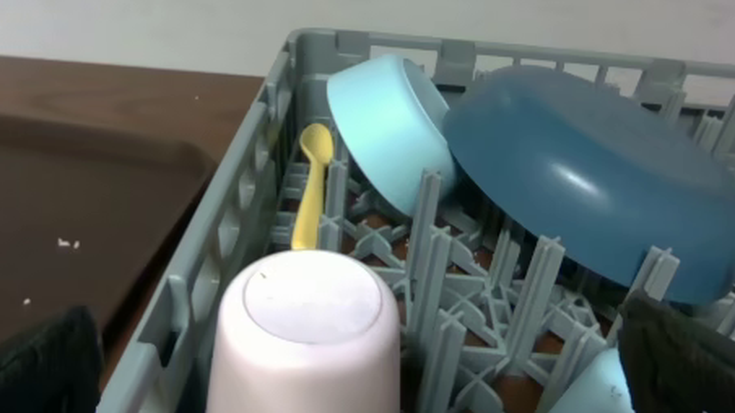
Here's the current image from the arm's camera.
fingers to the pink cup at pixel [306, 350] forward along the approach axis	39 mm.
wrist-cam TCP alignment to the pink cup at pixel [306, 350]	Left: 12 mm / down: 40 mm.
